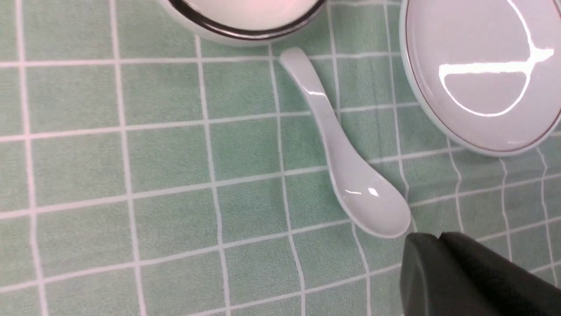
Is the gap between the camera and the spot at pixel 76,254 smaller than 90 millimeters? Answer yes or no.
No.
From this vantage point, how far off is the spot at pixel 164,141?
It's roughly 240 millimeters from the lens.
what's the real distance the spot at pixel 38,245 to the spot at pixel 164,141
My estimate is 86 millimeters.
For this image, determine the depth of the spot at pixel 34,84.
Roughly 217 millimeters.
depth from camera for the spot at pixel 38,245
I'd say 211 millimeters.
